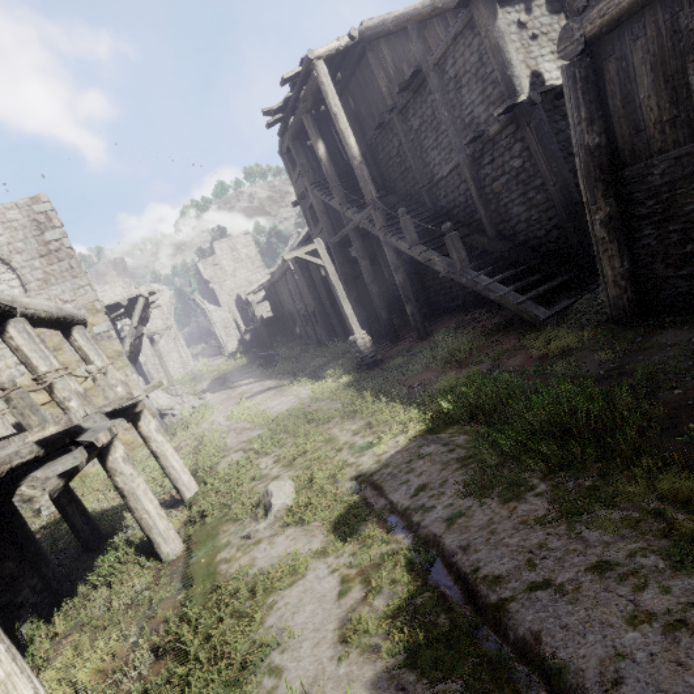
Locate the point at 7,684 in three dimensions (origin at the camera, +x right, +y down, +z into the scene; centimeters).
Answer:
(-227, 225, 265)

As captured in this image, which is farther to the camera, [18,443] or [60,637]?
[60,637]

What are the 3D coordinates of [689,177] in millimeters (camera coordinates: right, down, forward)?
(5054, -2513, 6493)

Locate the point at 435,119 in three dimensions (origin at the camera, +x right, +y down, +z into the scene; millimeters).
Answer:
(2818, -7302, 13726)

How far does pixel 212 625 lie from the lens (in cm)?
433

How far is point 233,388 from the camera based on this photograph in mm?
21979

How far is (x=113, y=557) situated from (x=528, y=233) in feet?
42.1

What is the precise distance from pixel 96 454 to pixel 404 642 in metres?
4.89

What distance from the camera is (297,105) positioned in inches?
662

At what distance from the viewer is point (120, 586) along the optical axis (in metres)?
6.64

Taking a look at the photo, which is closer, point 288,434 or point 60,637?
point 60,637

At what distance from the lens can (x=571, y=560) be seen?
3.21m

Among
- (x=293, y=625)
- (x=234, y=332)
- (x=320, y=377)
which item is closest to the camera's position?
(x=293, y=625)

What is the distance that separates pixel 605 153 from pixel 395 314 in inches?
595

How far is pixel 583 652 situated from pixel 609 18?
8.27 meters

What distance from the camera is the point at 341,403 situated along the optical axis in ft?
35.4

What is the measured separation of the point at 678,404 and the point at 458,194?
10784mm

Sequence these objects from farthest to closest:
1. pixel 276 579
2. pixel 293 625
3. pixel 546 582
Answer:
pixel 276 579, pixel 293 625, pixel 546 582

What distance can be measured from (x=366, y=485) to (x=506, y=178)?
10083 mm

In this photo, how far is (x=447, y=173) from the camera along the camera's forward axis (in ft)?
45.9

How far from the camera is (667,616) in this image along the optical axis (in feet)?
8.31

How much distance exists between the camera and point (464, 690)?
8.46ft

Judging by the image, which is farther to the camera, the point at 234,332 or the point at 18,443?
the point at 234,332
